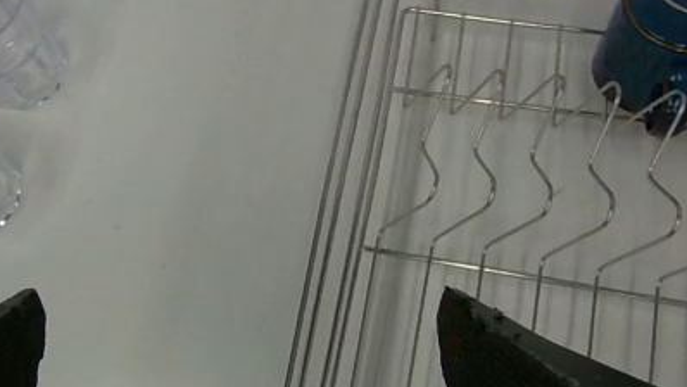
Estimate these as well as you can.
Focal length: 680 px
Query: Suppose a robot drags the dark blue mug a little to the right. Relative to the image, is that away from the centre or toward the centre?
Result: away from the centre
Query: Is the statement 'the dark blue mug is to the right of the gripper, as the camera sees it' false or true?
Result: true
